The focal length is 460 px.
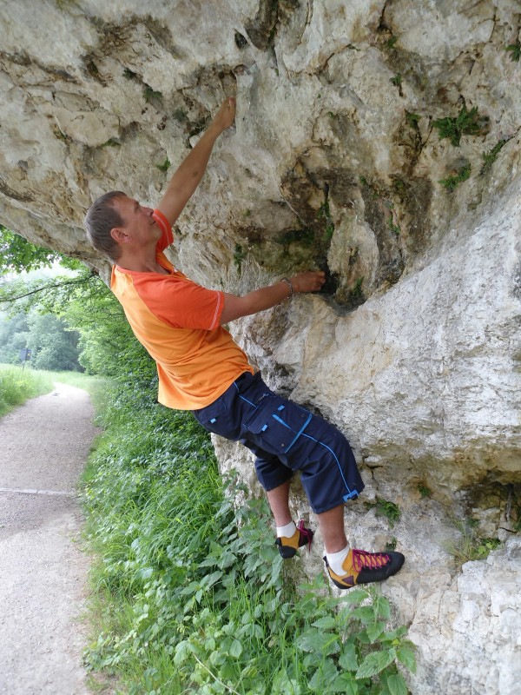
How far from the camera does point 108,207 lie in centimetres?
258

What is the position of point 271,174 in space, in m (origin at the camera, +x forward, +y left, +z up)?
(2.87, -0.07, 1.09)

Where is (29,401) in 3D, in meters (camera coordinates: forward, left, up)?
(15.12, 7.65, -1.79)

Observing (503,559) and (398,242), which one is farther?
(398,242)

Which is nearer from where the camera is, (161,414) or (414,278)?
(414,278)

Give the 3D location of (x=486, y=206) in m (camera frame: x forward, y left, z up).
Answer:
(2.03, -1.01, 0.63)

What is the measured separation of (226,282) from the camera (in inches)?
156

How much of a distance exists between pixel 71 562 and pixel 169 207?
4066 millimetres

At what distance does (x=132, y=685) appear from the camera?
10.1 feet

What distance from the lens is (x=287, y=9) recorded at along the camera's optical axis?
215cm

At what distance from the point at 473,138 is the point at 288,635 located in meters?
3.00

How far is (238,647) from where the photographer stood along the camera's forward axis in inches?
108

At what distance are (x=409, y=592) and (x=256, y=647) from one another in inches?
46.8

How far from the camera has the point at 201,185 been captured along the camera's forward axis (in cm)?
325

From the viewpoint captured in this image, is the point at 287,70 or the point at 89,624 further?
the point at 89,624

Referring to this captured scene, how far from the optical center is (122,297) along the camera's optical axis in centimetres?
263

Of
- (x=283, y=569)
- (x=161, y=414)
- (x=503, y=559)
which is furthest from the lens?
(x=161, y=414)

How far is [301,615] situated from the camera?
9.18 feet

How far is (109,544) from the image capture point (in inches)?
186

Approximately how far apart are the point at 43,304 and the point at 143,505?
859cm

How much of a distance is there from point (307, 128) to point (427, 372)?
4.68 feet

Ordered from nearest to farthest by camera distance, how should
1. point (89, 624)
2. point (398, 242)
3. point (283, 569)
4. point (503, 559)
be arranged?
point (503, 559) < point (398, 242) < point (283, 569) < point (89, 624)

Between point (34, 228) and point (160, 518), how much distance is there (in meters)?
3.60
